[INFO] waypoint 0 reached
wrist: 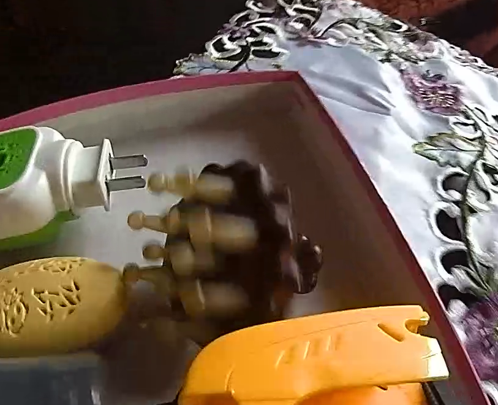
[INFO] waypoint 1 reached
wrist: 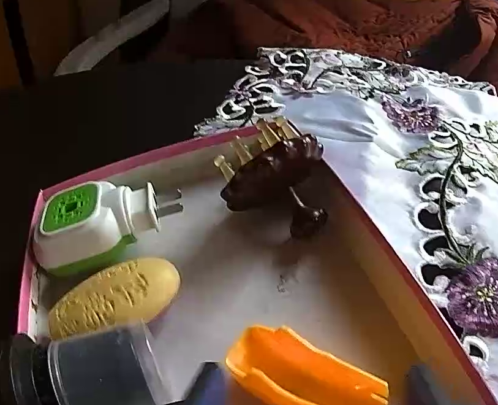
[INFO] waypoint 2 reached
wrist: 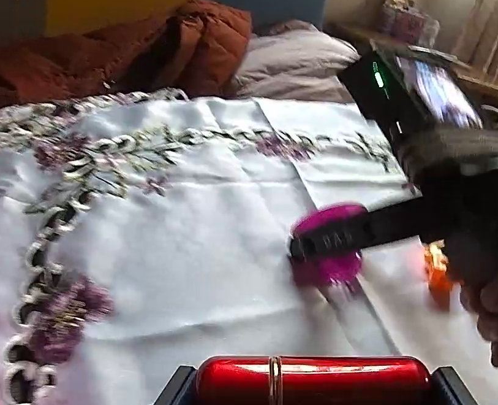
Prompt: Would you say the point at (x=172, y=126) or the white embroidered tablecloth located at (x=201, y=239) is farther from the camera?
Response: The farther one is the point at (x=172, y=126).

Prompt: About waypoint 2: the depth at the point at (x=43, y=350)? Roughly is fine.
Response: 179 mm.

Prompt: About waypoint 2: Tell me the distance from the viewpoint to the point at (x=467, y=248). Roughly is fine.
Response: Depth: 160 mm.

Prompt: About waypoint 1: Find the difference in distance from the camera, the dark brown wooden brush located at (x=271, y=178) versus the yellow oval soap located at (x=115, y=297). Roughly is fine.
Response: Roughly 36 mm.

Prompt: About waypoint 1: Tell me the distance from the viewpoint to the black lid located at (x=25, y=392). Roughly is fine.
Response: It's roughly 110 mm from the lens.

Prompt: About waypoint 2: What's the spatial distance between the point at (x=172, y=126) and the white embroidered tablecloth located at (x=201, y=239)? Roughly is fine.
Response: Close to 188 mm.

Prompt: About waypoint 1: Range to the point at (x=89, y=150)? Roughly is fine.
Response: Close to 321 mm.

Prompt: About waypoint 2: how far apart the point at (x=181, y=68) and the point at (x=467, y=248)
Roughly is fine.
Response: It comes to 598 mm.

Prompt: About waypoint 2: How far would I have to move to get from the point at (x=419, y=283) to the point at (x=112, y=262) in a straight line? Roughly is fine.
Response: Estimated: 225 mm.

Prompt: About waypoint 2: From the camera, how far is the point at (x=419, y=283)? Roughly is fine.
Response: The depth is 262 mm.

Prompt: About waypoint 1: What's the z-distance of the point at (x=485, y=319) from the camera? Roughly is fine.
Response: Estimated at 168 mm.

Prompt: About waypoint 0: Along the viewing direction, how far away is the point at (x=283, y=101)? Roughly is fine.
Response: It's about 206 mm away.

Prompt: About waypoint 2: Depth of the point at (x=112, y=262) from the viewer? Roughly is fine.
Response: It's roughly 238 mm from the lens.

